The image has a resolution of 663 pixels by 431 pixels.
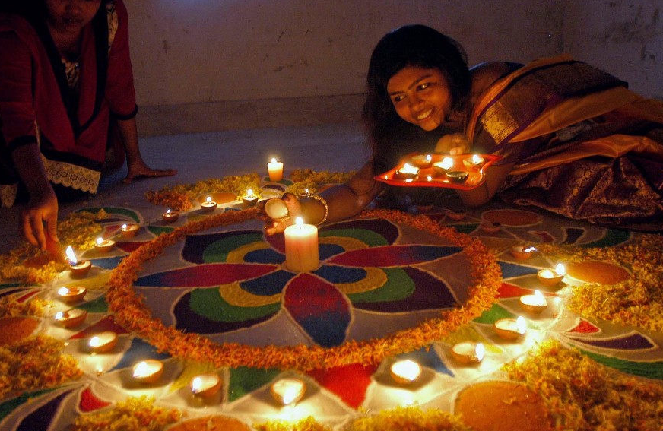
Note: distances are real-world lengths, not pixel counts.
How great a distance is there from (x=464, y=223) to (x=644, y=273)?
2.60ft

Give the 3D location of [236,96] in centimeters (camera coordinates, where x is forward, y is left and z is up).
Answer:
(515, 86, 108)

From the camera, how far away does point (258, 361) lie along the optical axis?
1539 millimetres

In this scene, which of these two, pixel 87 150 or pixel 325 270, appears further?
pixel 87 150

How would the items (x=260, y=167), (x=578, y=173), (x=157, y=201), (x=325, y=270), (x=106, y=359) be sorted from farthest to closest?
(x=260, y=167) → (x=157, y=201) → (x=578, y=173) → (x=325, y=270) → (x=106, y=359)

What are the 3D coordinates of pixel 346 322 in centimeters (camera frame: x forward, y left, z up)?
(175, -5, -33)

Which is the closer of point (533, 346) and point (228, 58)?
point (533, 346)

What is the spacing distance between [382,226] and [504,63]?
3.18ft

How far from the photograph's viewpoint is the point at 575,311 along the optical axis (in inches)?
68.4

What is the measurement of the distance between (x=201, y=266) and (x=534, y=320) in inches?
48.3

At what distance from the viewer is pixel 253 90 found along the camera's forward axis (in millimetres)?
5170

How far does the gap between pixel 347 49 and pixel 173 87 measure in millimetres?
1606

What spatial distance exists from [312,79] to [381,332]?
392cm

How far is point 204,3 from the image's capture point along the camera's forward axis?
15.9 ft

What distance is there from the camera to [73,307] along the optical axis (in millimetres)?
1887

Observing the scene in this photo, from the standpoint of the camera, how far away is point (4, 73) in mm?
2529

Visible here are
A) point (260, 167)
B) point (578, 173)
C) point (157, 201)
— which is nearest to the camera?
point (578, 173)

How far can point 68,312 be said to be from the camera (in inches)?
69.8

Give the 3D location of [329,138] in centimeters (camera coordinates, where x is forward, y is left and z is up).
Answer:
(460, 1, 62)

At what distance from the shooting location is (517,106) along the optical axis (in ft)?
7.83

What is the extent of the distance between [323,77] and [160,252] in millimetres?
3310

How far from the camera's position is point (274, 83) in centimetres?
518

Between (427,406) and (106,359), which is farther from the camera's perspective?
(106,359)
